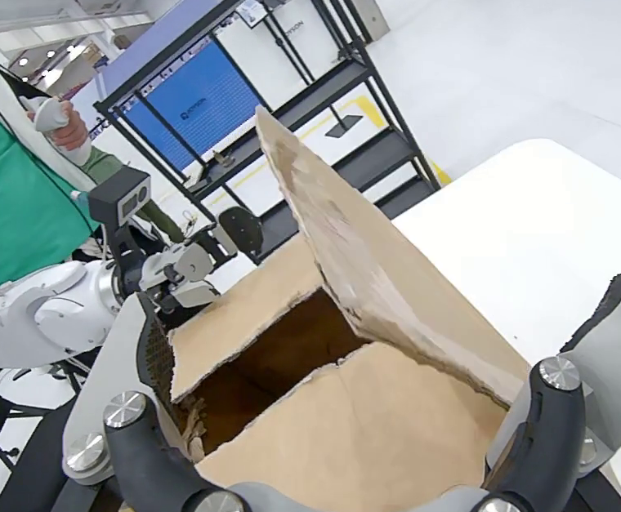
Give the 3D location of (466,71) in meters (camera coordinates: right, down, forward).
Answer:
(0.990, -1.213, 2.412)

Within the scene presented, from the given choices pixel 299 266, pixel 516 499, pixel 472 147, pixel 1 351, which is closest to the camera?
pixel 516 499

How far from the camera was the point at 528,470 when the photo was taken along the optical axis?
0.061 m

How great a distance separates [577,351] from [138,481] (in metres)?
0.088

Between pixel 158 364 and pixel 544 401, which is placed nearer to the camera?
pixel 544 401

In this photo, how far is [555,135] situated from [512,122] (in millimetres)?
282

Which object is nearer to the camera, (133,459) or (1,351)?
(133,459)

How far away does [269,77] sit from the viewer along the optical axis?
416.7 centimetres

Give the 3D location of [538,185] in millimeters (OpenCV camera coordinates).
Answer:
(276, -87, 446)

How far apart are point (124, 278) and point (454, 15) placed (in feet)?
12.921

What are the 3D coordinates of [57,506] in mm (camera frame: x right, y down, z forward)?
(-49, 48, 81)

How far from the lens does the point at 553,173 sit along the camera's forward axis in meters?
0.442

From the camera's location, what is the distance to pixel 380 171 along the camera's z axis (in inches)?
54.91

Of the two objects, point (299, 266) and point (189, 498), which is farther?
point (299, 266)

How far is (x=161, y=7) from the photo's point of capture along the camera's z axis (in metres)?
5.409

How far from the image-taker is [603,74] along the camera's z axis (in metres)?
1.537

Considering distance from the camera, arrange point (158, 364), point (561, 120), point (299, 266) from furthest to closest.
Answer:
point (561, 120), point (299, 266), point (158, 364)

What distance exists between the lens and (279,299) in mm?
332

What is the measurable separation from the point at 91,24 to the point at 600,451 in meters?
6.433

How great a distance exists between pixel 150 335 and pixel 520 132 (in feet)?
6.258

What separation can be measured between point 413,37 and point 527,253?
3914 mm

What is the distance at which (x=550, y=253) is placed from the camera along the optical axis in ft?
1.226

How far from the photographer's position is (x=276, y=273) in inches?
14.52
